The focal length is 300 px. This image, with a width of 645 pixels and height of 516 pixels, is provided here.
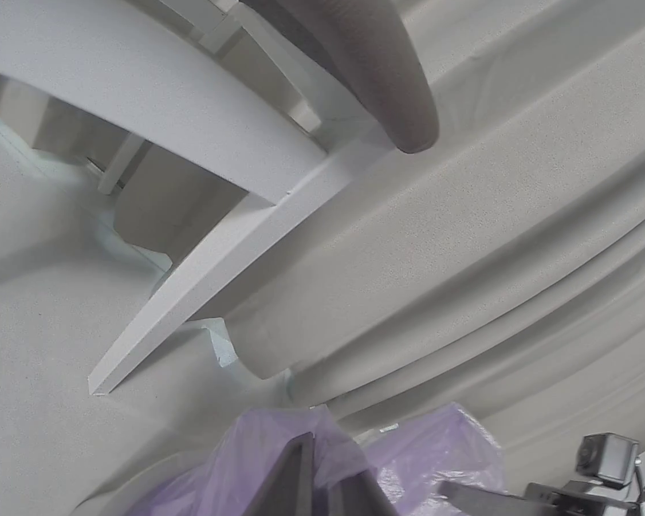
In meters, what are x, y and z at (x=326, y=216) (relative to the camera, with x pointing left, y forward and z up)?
(-0.005, 0.415, 0.058)

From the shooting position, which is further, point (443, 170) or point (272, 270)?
point (272, 270)

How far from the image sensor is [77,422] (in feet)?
0.827

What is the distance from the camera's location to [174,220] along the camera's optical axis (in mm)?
445

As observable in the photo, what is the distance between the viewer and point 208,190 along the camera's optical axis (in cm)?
42.3

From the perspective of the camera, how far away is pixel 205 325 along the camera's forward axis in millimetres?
523

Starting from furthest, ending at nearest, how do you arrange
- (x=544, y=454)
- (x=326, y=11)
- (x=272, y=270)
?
(x=544, y=454) → (x=272, y=270) → (x=326, y=11)

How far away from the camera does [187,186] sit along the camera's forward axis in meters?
0.410

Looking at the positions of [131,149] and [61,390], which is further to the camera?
[131,149]

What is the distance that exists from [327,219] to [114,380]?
1.120 feet

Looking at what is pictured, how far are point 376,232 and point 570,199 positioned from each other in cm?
26.4

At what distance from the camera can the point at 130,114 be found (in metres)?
0.095

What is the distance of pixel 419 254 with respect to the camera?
392 millimetres

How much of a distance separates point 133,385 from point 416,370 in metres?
0.431

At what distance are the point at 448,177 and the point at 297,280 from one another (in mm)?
267

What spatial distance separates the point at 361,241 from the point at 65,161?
55.2cm

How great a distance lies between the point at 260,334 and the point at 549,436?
3.435 ft

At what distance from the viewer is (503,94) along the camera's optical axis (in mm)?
291

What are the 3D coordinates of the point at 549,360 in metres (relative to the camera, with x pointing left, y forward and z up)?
(-0.578, 0.616, -0.248)

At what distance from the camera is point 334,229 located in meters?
0.431

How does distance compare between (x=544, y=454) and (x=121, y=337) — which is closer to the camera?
(x=121, y=337)

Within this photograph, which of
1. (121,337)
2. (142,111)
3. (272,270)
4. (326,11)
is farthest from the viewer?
(272,270)

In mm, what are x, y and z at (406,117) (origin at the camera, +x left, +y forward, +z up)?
(-35, 115, 58)
